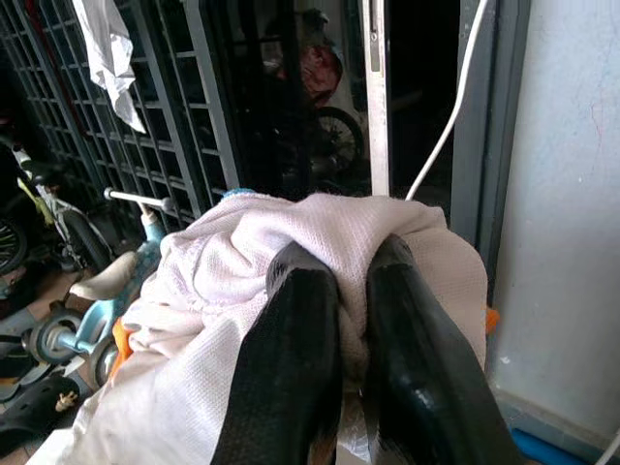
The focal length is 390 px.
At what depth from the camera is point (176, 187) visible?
136.3cm

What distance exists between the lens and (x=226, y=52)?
3.401ft

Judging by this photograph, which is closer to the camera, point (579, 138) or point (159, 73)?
point (579, 138)

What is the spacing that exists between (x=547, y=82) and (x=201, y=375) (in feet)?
2.228

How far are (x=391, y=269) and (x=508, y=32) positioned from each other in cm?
62.2

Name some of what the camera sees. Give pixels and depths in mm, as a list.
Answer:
- white shirt (320,242): 77 mm

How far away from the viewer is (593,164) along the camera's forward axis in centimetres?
60.1

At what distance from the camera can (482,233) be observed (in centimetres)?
71.9

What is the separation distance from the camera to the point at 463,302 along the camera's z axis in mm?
107

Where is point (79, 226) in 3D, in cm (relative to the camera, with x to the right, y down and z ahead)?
(-81.6, 0.1, 139.5)

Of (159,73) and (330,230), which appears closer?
(330,230)

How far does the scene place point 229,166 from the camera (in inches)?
44.38

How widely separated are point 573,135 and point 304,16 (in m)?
0.658

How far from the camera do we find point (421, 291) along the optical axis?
0.220ft

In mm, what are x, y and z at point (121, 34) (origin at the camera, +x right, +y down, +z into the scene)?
(-476, -484, 995)

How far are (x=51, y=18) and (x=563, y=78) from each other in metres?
1.568

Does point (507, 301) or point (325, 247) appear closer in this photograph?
point (325, 247)

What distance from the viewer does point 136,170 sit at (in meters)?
1.513
